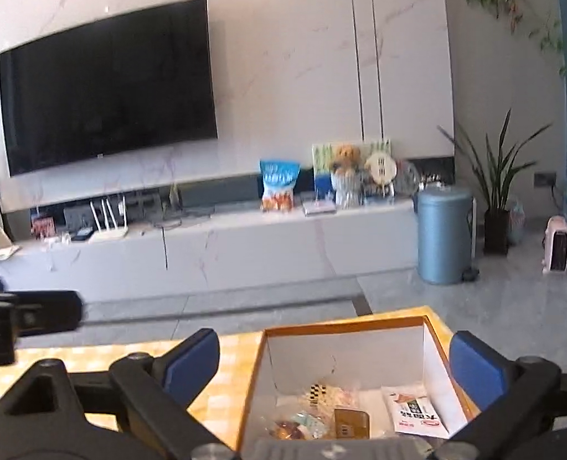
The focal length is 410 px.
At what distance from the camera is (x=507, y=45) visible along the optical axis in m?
1.817

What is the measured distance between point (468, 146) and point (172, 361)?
212.5 cm

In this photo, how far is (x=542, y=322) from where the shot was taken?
49.13 inches

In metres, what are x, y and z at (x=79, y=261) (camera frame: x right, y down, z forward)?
(-0.984, 0.143, 1.825)

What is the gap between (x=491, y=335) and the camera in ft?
4.099

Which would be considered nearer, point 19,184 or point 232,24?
point 232,24

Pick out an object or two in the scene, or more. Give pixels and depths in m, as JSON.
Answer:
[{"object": "blue-grey bin", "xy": [445, 234], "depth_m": 1.611}, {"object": "checked bag", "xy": [322, 391], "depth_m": 0.507}, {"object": "red label", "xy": [413, 411], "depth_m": 0.434}, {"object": "orange-rimmed white box", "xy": [342, 325], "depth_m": 0.502}, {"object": "long white TV console", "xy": [231, 245], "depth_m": 1.824}, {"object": "black TV", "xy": [109, 84], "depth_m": 1.769}]

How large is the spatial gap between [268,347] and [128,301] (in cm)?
156.1

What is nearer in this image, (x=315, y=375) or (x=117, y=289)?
(x=315, y=375)

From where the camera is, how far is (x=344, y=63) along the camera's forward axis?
1.852m

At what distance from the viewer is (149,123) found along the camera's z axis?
1.827 metres

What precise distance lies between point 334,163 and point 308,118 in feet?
0.821

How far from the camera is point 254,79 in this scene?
6.116 ft

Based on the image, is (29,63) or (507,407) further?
(29,63)

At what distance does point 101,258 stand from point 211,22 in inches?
47.68

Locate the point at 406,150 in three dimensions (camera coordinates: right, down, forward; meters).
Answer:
(0.602, -0.396, 1.970)

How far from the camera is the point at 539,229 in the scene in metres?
2.050

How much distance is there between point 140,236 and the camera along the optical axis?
1811mm
